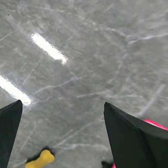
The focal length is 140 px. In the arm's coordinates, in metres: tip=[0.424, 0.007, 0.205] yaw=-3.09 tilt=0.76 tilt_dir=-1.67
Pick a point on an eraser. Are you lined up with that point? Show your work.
Eraser: pixel (39, 162)
Spot straight below the gripper: (55, 84)
Gap right in the image ≈ -0.040 m
Gap up in the image ≈ -0.189 m
Image right, in the arm's axes = (cos(yaw), sin(yaw)) = (cos(-3.09), sin(-3.09)) = (-0.999, -0.052)
Image up, in the arm's axes = (-sin(yaw), cos(yaw)) = (0.052, -0.999)
Move = gap right * image right + gap up * image up = -0.040 * (-0.999, -0.052) + (-0.189) * (0.052, -0.999) = (0.030, 0.191) m
New position = tip + move = (0.424, 0.007) + (0.030, 0.191) = (0.454, 0.198) m
Distance to move = sqrt(0.030^2 + 0.191^2) = 0.193 m
Lined up (within 0.02 m)? 0.193 >= 0.02, so no
